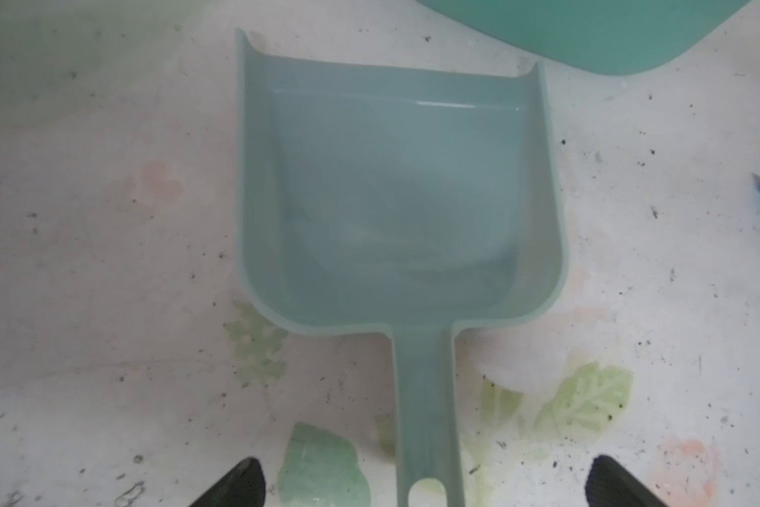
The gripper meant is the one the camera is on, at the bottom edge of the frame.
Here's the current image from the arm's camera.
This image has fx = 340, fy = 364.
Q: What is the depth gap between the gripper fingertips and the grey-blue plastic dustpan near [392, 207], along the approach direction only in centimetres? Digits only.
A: 8.3
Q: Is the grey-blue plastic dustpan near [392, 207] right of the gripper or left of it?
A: left
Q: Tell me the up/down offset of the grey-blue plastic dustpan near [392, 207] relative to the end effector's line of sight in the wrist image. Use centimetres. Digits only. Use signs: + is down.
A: -5.2
